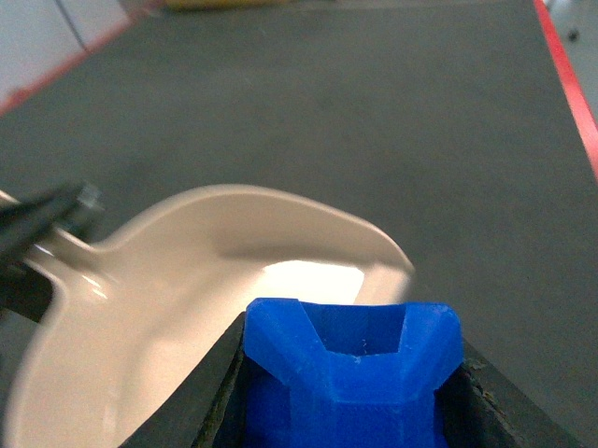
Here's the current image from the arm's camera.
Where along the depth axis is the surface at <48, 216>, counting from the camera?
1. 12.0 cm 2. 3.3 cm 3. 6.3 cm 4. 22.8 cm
4.
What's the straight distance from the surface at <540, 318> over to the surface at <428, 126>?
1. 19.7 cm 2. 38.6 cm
2.
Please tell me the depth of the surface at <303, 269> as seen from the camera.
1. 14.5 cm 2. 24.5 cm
2.
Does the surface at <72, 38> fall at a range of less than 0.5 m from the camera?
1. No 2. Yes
1.
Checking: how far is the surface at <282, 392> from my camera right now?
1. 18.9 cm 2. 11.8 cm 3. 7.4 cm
3.
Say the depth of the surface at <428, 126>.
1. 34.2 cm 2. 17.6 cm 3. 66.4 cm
3.
